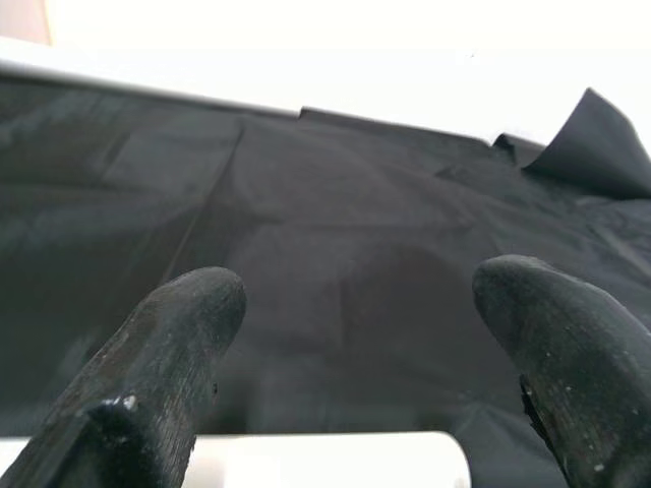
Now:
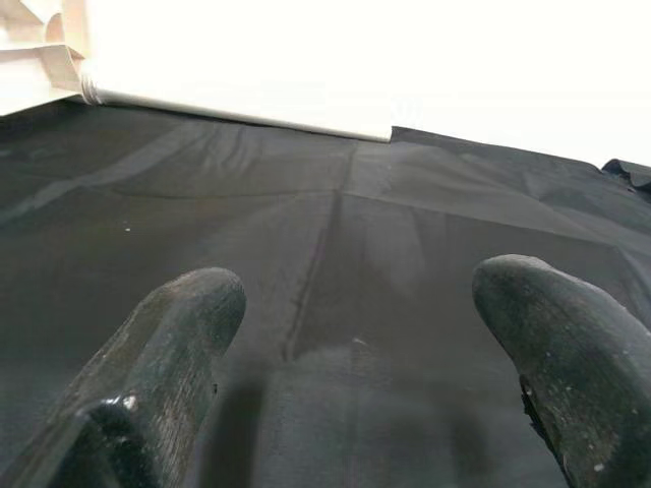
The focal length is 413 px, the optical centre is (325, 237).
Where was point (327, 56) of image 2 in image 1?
[203, 35]
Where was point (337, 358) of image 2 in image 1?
hidden
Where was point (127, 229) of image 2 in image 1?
out of view
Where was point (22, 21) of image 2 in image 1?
out of view
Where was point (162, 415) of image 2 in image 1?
on the gripper
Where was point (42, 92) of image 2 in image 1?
out of view
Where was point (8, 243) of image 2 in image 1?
out of view
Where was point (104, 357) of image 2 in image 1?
on the gripper
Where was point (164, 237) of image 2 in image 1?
out of view
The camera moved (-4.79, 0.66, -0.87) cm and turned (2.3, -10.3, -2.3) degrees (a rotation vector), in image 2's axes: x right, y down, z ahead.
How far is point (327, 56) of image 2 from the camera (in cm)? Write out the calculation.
In image 1: (203, 35)
Lens distortion: small
Without the rotation = (203, 35) rotated by (-2.3, 10.3, 2.3) degrees = (289, 58)
Shift in x = 289 - 327 = -38 px
Pixels from centre = 289 - 325 = -36 px
Depth = (focal length * move right - pixels from centre * move ahead) / shift = (413 * (-4.79) - (-36) * (-0.87)) / (-38) = (-1978.27 - 31.32) / (-38) = -2009.59 / (-38) = 52.9 cm
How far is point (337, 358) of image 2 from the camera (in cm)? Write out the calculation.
In image 1: hidden, so can't triangulate
Depth by eye ~ 17.2 cm
